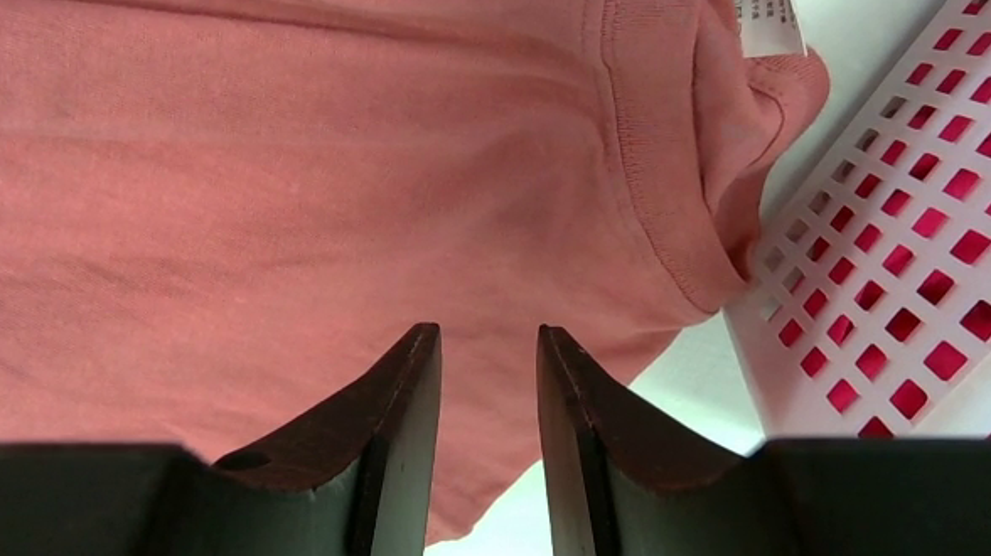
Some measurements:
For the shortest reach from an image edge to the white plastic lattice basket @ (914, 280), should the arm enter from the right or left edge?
right

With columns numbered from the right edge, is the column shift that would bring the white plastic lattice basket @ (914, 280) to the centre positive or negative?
positive

